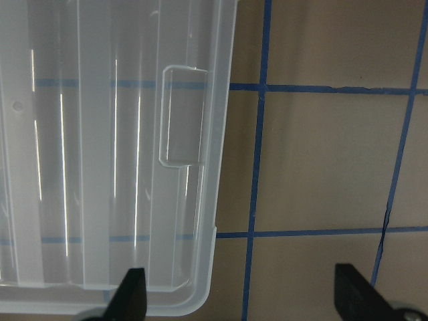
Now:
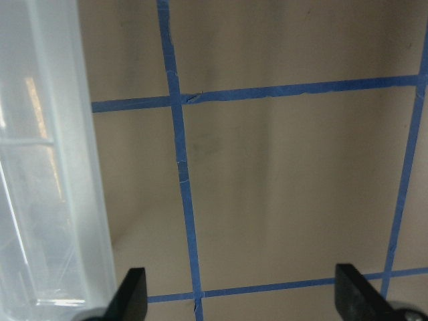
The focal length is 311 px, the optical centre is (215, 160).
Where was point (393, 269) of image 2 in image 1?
[255, 230]
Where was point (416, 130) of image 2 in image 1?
[262, 122]
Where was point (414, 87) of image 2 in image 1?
[257, 92]
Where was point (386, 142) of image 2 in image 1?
[241, 129]
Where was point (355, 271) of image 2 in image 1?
on the gripper
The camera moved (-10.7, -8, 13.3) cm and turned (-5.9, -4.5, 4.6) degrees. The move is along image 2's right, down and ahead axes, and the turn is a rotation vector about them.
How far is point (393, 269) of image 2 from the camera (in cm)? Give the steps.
In image 1: (255, 230)
Lens distortion: small
With the camera's turn undone = (255, 230) rotated by (5.9, 4.5, -4.6) degrees = (283, 193)
Parallax in x = 283 - 393 = -110 px
Pixels from centre = 283 - 215 = 68 px
Depth = (focal length * move right - pixels from centre * move ahead) / parallax = (311 * (-10.7) - 68 * 13.3) / (-110) = (-3327.7 - 904.4) / (-110) = -4232.1 / (-110) = 38.5 cm
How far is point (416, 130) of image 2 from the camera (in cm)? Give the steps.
In image 1: (262, 122)
Lens distortion: small
With the camera's turn undone = (262, 122) rotated by (5.9, 4.5, -4.6) degrees = (284, 83)
Parallax in x = 284 - 416 = -132 px
Pixels from centre = 284 - 215 = 69 px
Depth = (focal length * move right - pixels from centre * move ahead) / parallax = (311 * (-10.7) - 69 * 13.3) / (-132) = (-3327.7 - 917.7) / (-132) = -4245.4 / (-132) = 32.2 cm
